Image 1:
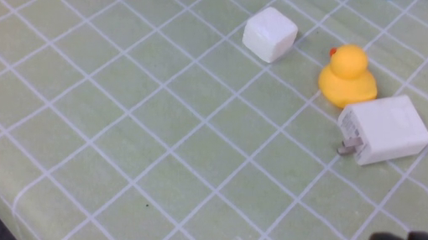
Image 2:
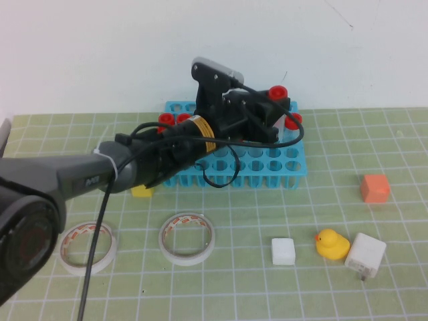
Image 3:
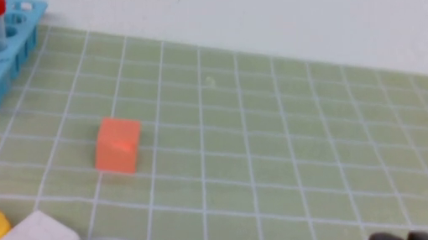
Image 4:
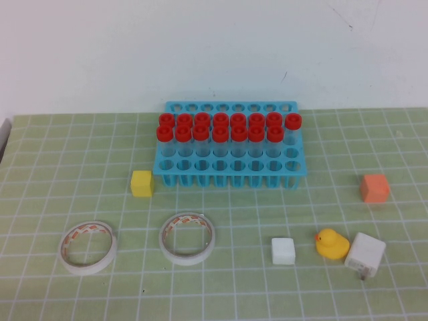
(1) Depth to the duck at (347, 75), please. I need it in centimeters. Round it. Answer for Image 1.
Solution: About 43cm.
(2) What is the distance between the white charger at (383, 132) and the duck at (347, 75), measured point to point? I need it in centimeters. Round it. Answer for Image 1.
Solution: Approximately 6cm.
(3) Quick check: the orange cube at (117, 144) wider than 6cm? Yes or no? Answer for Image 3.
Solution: No.
